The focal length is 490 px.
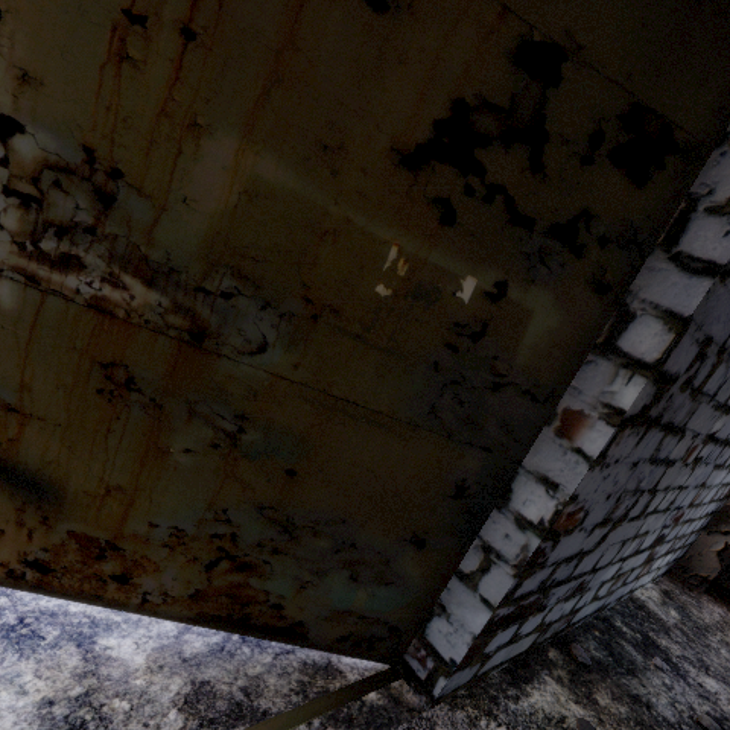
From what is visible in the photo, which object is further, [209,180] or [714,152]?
[714,152]

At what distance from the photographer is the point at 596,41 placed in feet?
6.62

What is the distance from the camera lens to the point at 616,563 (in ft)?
12.9

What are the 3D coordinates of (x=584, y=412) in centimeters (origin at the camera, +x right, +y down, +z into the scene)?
(107, 24, 239)

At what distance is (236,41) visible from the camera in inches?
71.7

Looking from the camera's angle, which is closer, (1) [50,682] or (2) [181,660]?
(1) [50,682]

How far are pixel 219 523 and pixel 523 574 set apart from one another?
1625 millimetres

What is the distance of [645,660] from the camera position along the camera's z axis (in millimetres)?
4222

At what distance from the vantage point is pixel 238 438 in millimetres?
2266

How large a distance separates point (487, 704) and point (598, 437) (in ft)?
6.44

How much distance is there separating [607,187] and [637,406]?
999 millimetres

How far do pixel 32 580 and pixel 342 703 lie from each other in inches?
68.2

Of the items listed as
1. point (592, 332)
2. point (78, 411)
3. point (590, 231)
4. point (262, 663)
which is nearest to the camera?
point (78, 411)

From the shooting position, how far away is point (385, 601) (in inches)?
107

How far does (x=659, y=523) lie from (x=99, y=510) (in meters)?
4.36

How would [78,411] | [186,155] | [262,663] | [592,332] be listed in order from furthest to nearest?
[262,663]
[592,332]
[78,411]
[186,155]

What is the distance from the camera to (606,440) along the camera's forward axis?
230cm

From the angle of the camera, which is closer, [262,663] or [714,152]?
[714,152]

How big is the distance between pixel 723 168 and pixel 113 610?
3.78 metres

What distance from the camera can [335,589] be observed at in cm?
263

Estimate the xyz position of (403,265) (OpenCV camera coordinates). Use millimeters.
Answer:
(164, -418, 2150)

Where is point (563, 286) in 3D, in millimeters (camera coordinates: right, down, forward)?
(911, -349, 2301)

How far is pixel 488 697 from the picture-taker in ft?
9.87
